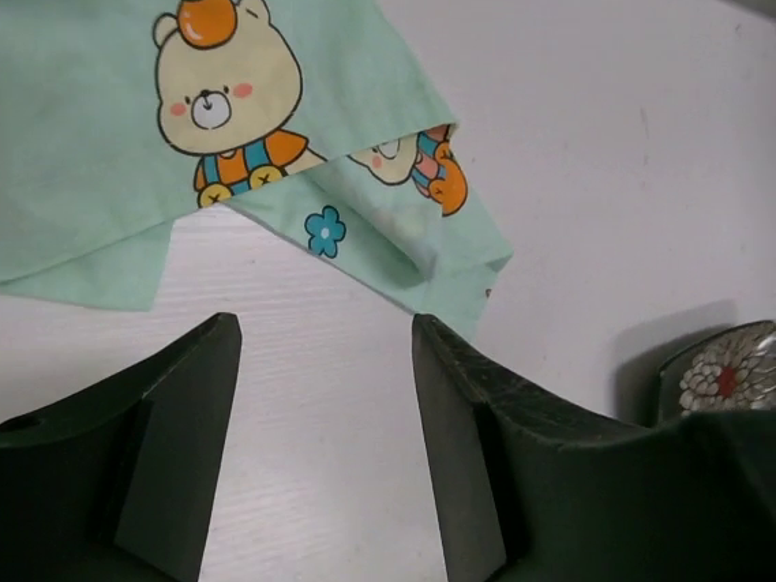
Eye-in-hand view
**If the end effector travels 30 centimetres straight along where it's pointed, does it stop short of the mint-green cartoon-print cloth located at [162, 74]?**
no

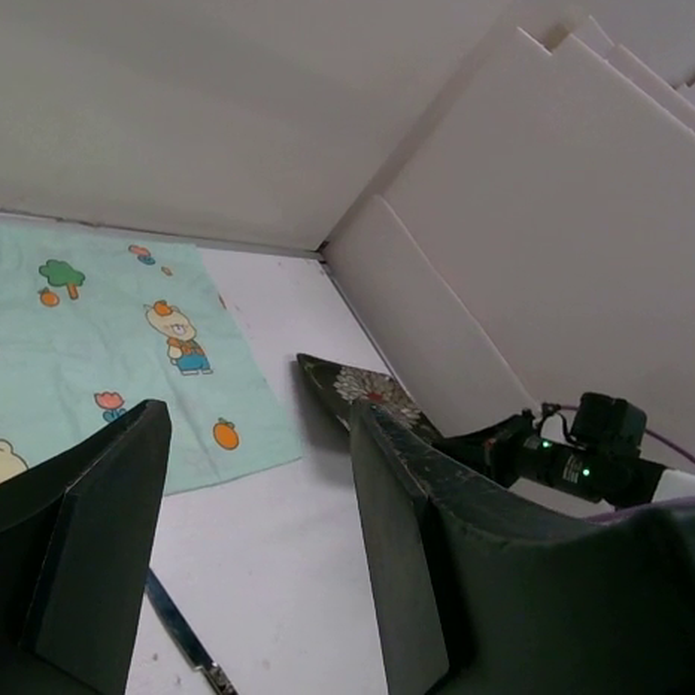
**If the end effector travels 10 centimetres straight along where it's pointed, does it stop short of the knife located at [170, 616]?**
no

